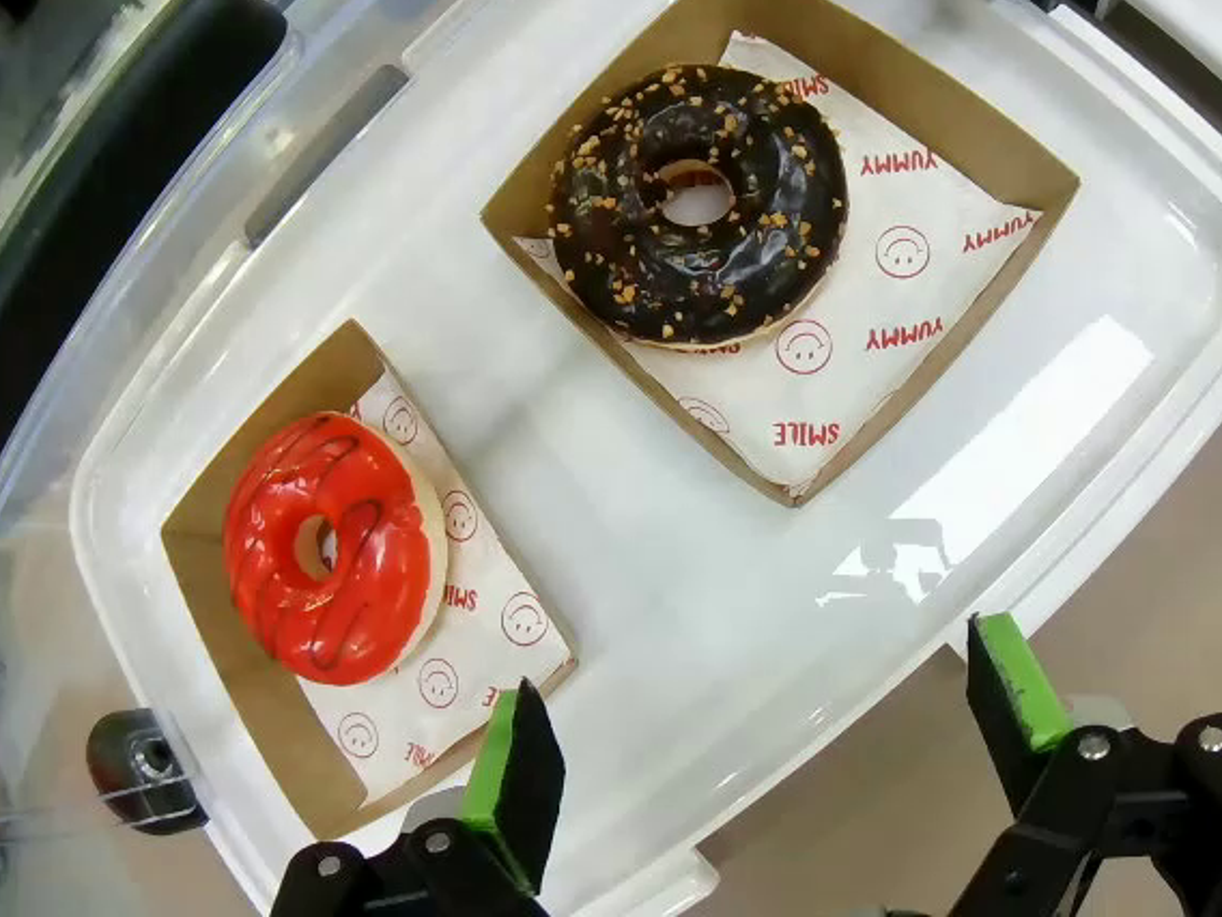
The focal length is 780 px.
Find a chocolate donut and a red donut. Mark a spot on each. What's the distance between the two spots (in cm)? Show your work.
Chocolate donut: at (670, 283), depth: about 22.4 cm
Red donut: at (340, 625), depth: about 23.9 cm
Difference across the image: about 15.5 cm
Depth difference = 23.9 - 22.4 = 1.5 cm
Distance = sqrt(difference across the image^2 + depth difference^2) = sqrt(15.5^2 + 1.5^2) = 15.6 cm
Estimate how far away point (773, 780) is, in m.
0.215
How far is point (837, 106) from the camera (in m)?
0.250
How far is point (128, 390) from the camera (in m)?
0.308
